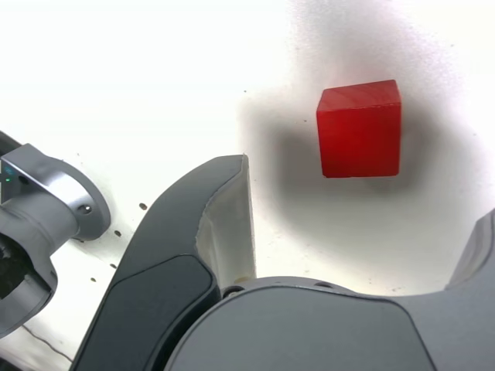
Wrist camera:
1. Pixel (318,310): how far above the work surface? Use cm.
16 cm
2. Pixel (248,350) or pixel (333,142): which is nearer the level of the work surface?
Pixel (333,142)
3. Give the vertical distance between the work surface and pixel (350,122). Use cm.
4 cm
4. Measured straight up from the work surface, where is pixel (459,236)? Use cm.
0 cm
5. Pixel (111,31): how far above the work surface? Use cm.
0 cm
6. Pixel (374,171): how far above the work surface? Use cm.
4 cm
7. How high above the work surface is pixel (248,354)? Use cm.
17 cm
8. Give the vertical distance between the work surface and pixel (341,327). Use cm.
16 cm
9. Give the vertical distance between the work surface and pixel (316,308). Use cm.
15 cm
